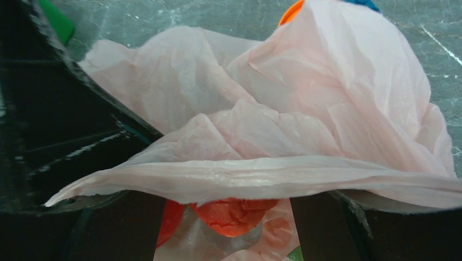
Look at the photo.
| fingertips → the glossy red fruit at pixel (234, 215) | 37 mm |
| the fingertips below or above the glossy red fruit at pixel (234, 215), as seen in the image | above |
